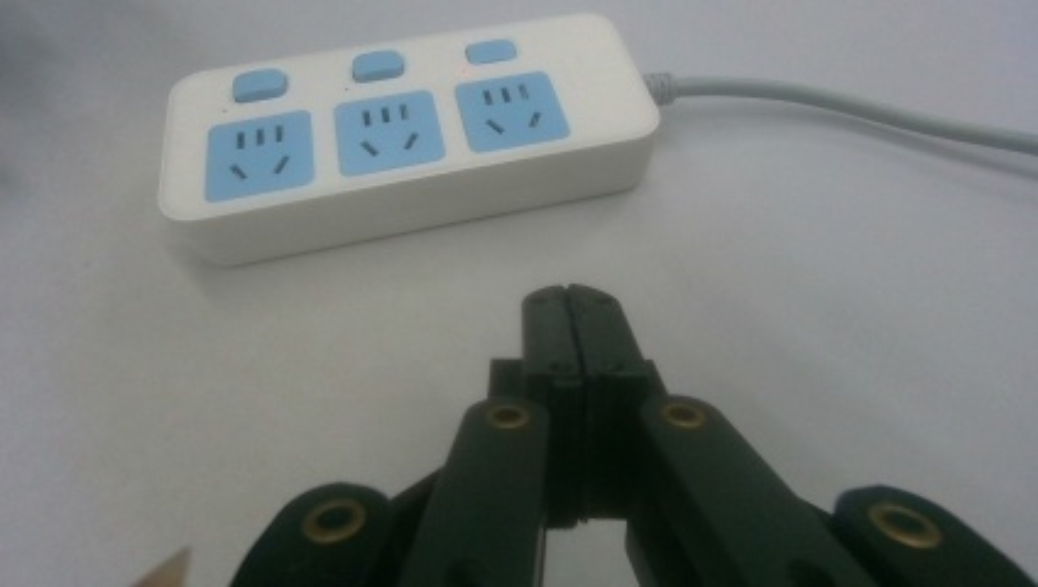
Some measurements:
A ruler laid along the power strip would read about 16 centimetres.
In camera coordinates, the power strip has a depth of 17 centimetres.
